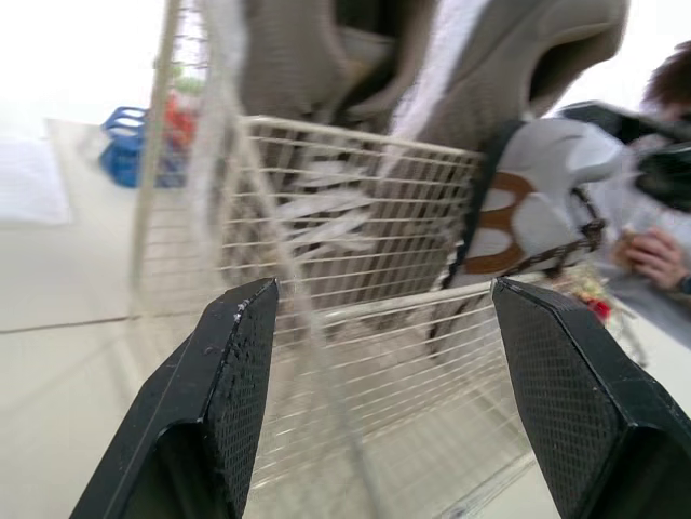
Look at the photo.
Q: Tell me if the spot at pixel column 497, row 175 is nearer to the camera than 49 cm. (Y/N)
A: Y
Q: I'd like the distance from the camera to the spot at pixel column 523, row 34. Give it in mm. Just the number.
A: 234
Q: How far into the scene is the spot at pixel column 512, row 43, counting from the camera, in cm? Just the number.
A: 23.7
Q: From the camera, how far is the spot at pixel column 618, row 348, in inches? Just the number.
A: 2.6
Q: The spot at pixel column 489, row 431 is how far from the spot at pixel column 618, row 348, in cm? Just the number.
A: 29.5
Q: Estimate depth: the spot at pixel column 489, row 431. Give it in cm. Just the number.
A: 32.7
